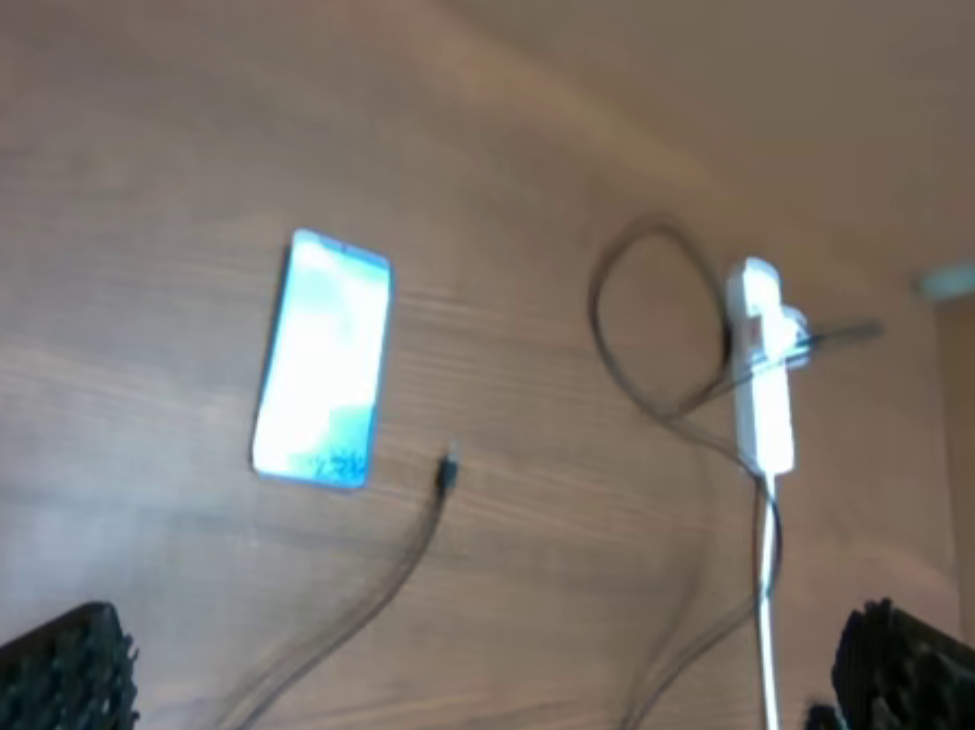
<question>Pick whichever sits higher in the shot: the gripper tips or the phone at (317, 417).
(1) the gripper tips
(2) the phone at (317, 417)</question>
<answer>(2) the phone at (317, 417)</answer>
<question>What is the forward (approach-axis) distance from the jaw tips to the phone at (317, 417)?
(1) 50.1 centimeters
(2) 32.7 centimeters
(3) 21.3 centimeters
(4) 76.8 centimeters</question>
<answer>(2) 32.7 centimeters</answer>
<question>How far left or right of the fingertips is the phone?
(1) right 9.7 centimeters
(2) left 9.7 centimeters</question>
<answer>(2) left 9.7 centimeters</answer>
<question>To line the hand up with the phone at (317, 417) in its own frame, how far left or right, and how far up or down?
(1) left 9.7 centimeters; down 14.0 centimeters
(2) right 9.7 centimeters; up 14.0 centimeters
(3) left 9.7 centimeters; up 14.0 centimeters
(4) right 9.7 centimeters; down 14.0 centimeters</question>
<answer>(1) left 9.7 centimeters; down 14.0 centimeters</answer>
